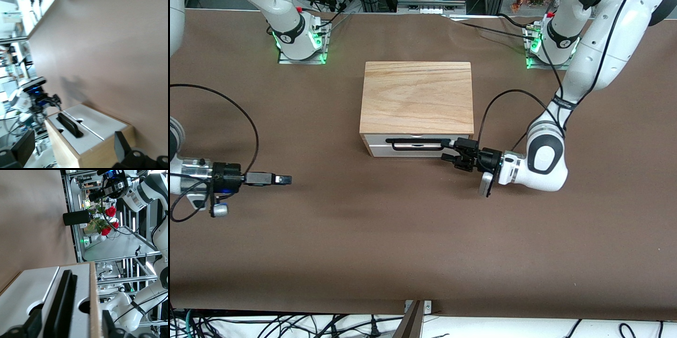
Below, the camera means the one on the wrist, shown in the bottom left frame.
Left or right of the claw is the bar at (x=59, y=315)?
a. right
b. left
b

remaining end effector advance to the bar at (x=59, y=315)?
2.1 cm

